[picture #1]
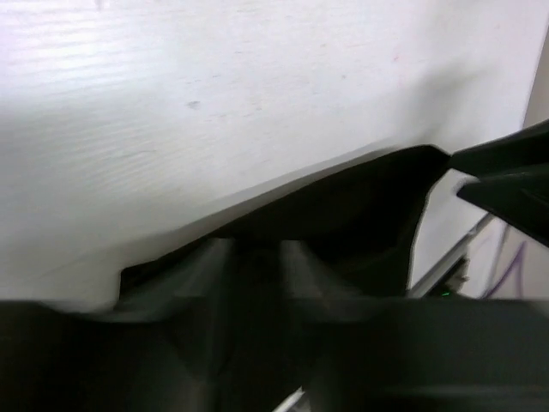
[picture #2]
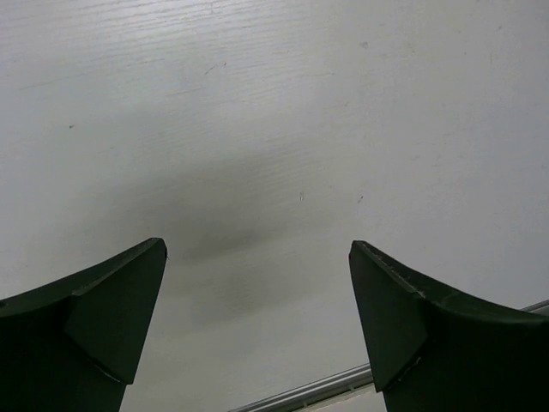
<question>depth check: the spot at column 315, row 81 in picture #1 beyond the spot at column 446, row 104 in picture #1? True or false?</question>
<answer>false</answer>
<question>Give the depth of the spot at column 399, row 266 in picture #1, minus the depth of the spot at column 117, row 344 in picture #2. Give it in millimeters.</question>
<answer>229 millimetres</answer>
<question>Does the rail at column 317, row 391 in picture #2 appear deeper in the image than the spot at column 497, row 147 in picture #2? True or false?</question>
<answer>true</answer>
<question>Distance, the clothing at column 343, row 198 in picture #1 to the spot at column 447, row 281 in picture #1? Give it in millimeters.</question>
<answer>381 millimetres</answer>
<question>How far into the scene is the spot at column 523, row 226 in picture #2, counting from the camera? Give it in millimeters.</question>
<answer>330 millimetres</answer>
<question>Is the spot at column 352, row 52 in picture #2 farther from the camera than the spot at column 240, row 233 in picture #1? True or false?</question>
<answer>true</answer>
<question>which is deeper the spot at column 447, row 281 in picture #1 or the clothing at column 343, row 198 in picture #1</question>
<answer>the spot at column 447, row 281 in picture #1</answer>
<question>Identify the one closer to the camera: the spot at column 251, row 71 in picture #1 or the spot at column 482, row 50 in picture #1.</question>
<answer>the spot at column 251, row 71 in picture #1</answer>
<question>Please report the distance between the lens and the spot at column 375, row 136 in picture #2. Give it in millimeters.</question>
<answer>265 millimetres</answer>
